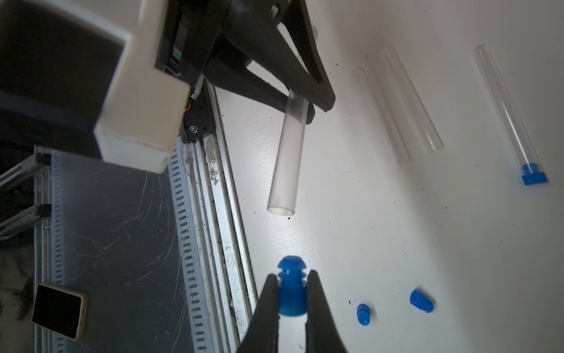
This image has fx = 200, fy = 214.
**Imagine showing someone this image flipped left-to-right; which object would they see farther left, the blue stopper or the stoppered tube?**
the stoppered tube

**If you scatter-plot the objects' pixel coordinates on matplotlib's default y-up axes without inverting them, which of the blue stopper or the stoppered tube is plotted higher?**
the blue stopper

**If y grows downward from the top of the photo, does the blue stopper have a bigger y than the stoppered tube?**
yes

**In standard image pixel coordinates, would the check x(the blue stopper) < x(the stoppered tube) pass?**
yes

**To make 'the stoppered tube is ___ the camera than the blue stopper' false, which would you put in the blank, closer to or farther from?**
closer to

